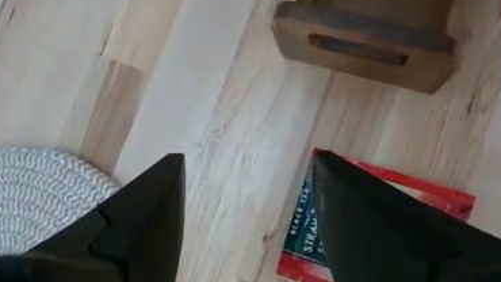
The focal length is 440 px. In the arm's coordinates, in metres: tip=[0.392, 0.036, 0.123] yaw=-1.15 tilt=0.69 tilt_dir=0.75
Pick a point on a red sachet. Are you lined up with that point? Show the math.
Red sachet: pixel (305, 236)
Spot straight below the gripper: (294, 204)
Error right in the picture ≈ 0.005 m
Error up in the picture ≈ -0.016 m
Picture right, in the arm's axes = (cos(yaw), sin(yaw)) = (cos(-1.15), sin(-1.15)) = (0.408, -0.913)
Picture up, in the arm's axes = (-sin(yaw), cos(yaw)) = (0.913, 0.408)
Move = error right × picture right + error up × picture up = 0.005 × (0.408, -0.913) + (-0.016) × (0.913, 0.408) = (-0.013, -0.011) m
Target = tip + move = (0.392, 0.036) + (-0.013, -0.011) = (0.379, 0.025) m
Length of the move = √((-0.013)² + (-0.011)²) = 0.017 m
Lined up (within 0.02 m)? 0.017 < 0.02, so yes
